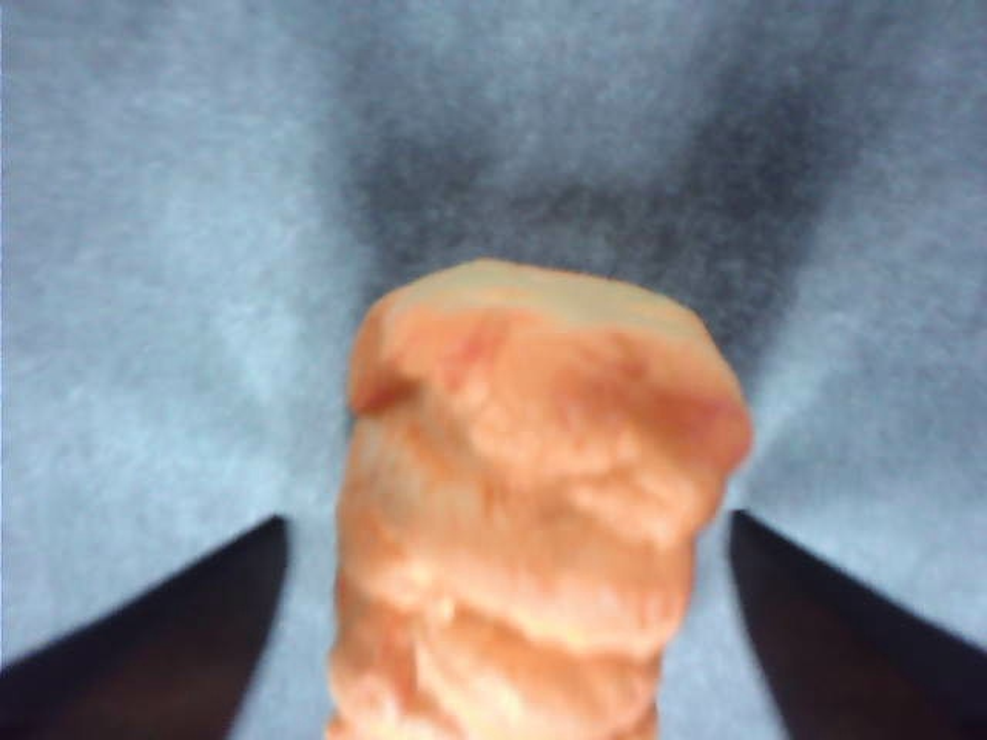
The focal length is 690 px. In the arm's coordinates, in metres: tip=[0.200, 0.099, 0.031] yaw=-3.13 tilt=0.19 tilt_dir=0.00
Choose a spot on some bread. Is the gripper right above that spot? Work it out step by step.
Bread: at (540, 511)
Spot straight below the gripper: (511, 534)
Gap right in the image ≈ 0.008 m
Gap up in the image ≈ 0.025 m
Image right, in the arm's axes = (cos(yaw), sin(yaw)) = (cos(-3.13), sin(-3.13)) = (-1.000, -0.012)
Image up, in the arm's axes = (-sin(yaw), cos(yaw)) = (0.012, -1.000)
Move = gap right × image right + gap up × image up = 0.008 × (-1.000, -0.012) + 0.025 × (0.012, -1.000) = (-0.008, -0.025) m
New position = tip + move = (0.200, 0.099) + (-0.008, -0.025) = (0.192, 0.074) m
Distance to move = √((-0.008)² + (-0.025)²) = 0.026 m
Lined up (within 0.02 m)? 0.026 ≥ 0.02, so no
